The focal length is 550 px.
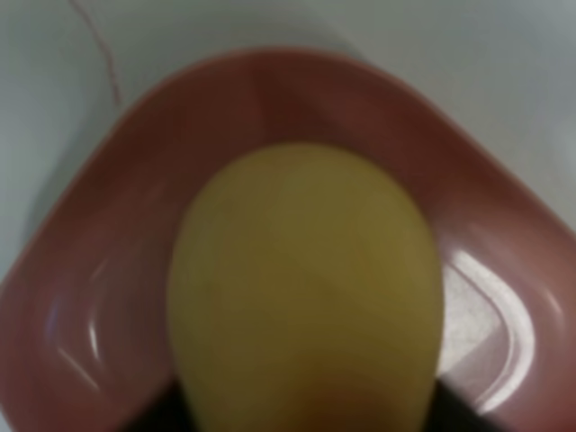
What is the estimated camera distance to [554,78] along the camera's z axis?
0.387 feet

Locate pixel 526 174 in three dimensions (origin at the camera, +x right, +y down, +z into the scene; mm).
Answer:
(54, -10, 126)

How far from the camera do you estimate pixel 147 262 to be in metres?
0.137

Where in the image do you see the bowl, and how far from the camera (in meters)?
(99, 226), 0.136 meters

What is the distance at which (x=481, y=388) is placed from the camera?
14.5cm

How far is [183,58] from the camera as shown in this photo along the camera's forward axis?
121 mm

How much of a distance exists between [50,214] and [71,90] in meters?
0.031

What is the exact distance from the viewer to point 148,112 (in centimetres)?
12.6

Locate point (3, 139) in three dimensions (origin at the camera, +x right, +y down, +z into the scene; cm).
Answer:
(-6.5, -1.7, 12.6)

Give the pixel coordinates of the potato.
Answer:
(306,287)

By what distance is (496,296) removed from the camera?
137 millimetres

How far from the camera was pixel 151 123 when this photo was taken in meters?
0.127

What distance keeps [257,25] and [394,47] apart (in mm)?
30

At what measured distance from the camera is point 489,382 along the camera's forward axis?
0.144 metres

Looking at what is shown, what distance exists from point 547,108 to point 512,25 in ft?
0.064

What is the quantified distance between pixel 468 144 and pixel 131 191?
0.262 ft
